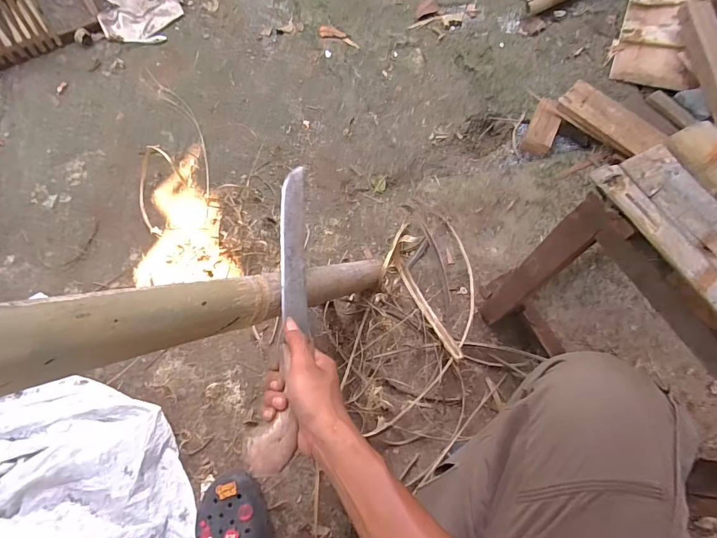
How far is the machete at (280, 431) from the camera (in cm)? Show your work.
Endpoints: (304, 166), (257, 478)
Physical size ≈ 37.1 cm
Size in the image = √((304 - 257)² + (478 - 166)²) = 316 px
Focal length ≈ 400 px
Distance from the camera = focal length · physical size / size in the image = 400 · 37.1 / 316 = 47.0 cm
